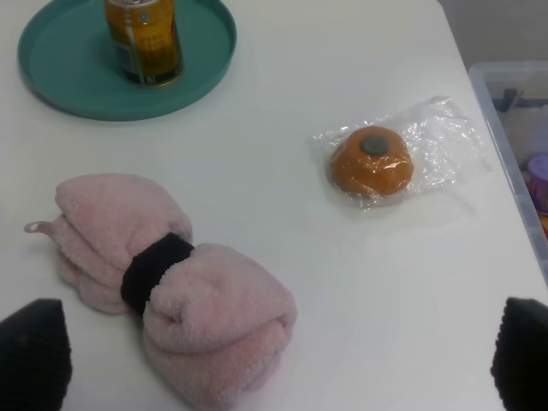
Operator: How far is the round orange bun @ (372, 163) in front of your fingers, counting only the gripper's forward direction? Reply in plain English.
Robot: 30.6 cm or so.
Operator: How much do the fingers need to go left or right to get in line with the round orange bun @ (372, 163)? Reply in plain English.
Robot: Looks like 7.9 cm right.
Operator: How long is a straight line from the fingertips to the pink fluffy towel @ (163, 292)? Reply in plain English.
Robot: About 20.1 cm straight-line.
